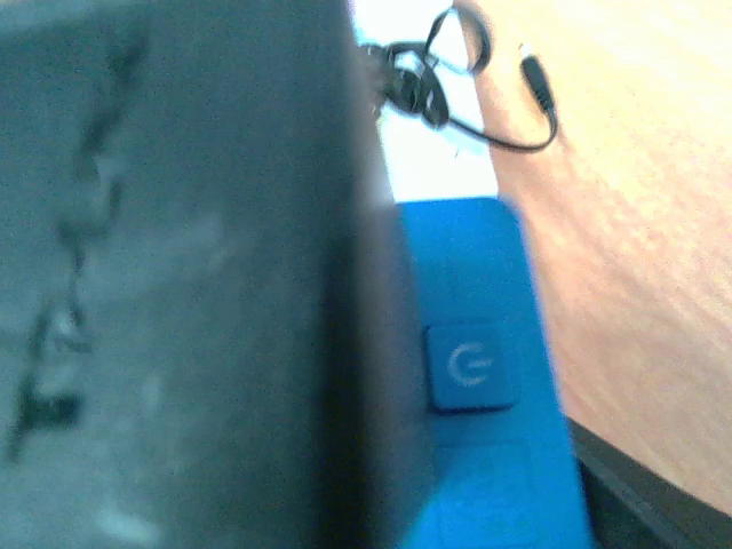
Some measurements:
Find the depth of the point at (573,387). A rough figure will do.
It's roughly 6 in from the lens.

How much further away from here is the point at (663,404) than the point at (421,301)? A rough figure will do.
The point at (663,404) sits 3 in further back.

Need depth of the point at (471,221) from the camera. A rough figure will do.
About 3 in from the camera.

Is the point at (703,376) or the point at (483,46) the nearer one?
Going with the point at (703,376).

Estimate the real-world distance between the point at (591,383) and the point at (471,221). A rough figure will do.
4 in or so.

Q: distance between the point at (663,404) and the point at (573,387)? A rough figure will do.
Straight line: 1 in.

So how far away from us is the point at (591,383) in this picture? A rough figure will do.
About 6 in from the camera.

